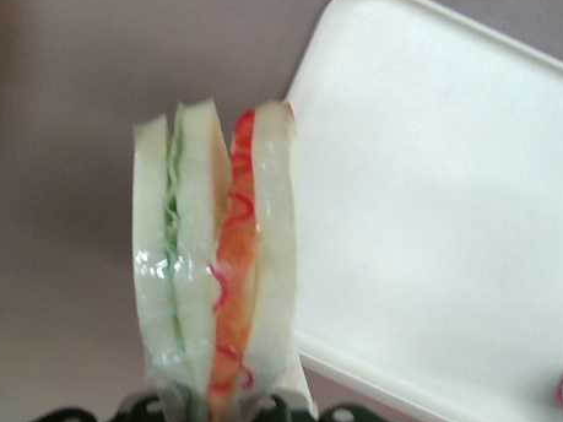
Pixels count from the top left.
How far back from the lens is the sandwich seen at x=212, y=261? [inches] 4.7 inches.
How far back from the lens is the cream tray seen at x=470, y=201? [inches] 12.7 inches.
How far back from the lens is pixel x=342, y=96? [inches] 12.3 inches.
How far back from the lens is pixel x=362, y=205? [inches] 13.1 inches.
